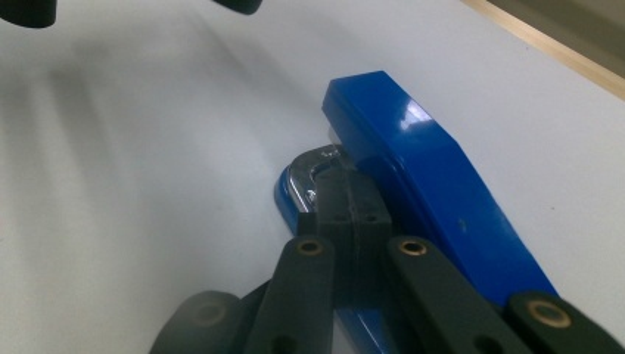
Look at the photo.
The camera sees the spot at pixel (34, 78) at a depth of 16.4 cm.
Between the blue stapler at (420, 170) and the spot at pixel (391, 67), the distance is 15.2 cm.
The blue stapler at (420, 170) has a depth from the camera of 8.6 cm.
The photo places the spot at pixel (621, 220) at a depth of 15.4 cm.
Out of the spot at pixel (391, 67) and the spot at pixel (355, 238), closest to the camera is the spot at pixel (355, 238).
In the depth comparison of the spot at pixel (291, 236) and the spot at pixel (552, 95), the closer one is the spot at pixel (291, 236).
